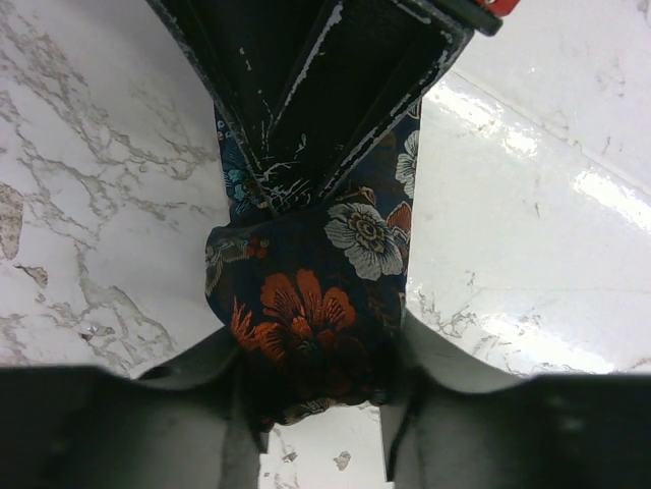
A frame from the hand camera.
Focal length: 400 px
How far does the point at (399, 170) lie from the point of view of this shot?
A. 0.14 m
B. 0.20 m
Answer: A. 0.14 m
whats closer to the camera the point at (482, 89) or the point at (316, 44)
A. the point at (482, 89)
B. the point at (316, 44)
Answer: B. the point at (316, 44)
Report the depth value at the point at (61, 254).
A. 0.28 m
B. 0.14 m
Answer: B. 0.14 m
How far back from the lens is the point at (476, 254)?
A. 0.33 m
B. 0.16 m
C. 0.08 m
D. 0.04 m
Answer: B. 0.16 m
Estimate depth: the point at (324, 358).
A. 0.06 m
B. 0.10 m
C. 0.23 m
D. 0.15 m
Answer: B. 0.10 m
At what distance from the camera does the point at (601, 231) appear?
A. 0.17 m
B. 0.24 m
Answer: A. 0.17 m
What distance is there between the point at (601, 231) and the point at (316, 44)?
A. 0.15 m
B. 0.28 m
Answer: A. 0.15 m
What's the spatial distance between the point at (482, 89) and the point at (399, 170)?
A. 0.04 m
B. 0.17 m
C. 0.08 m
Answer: A. 0.04 m
